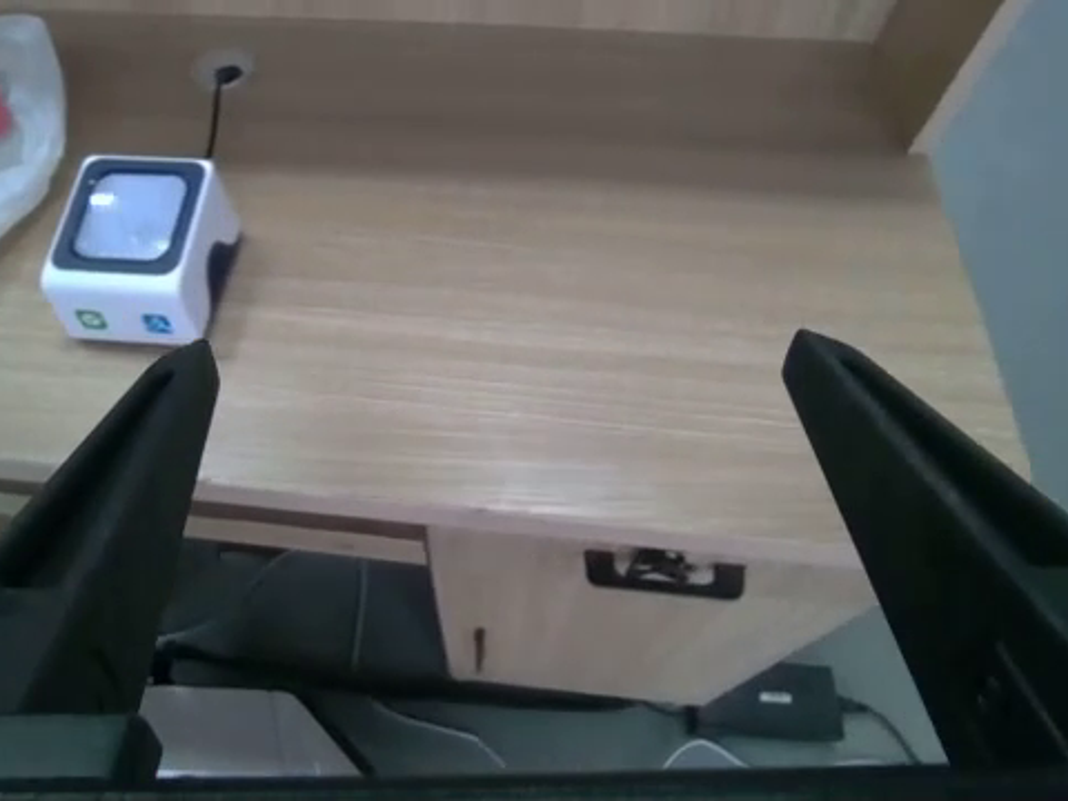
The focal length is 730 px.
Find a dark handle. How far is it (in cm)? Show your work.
Pixel: (661, 575)
Edges: (587, 564), (744, 580)
Size in pixels = √((744 − 587)² + (580 − 564)²) = 158 px
Physical size ≈ 10.1 cm
Distance from the camera = focal length × physical size ÷ size in pixels = 730 × 10.1 ÷ 158 = 46.7 cm
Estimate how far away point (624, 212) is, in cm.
54.4
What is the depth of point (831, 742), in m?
0.975
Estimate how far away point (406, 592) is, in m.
1.101
